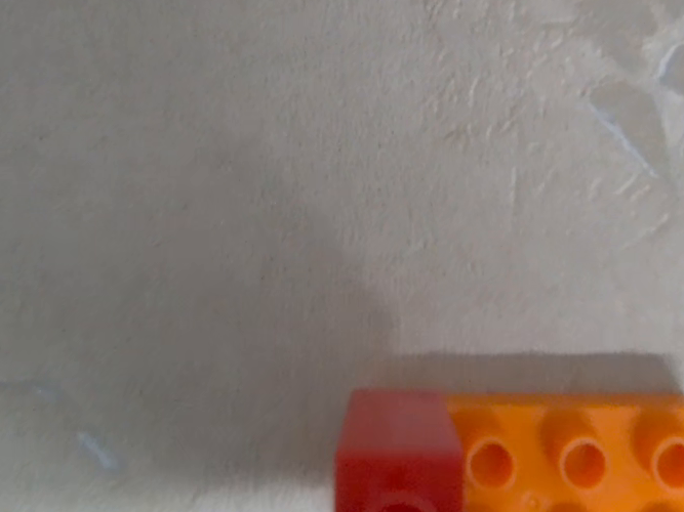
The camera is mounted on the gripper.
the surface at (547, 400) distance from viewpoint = 124 mm
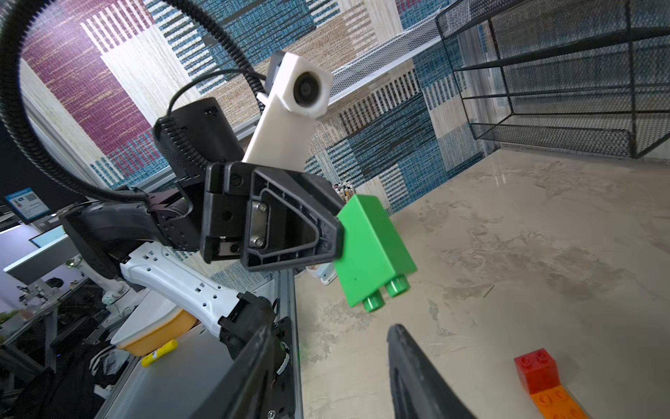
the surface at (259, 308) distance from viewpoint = 432 mm
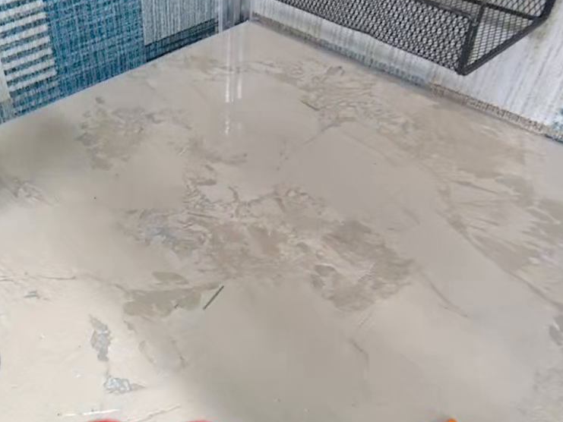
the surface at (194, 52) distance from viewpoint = 693 mm
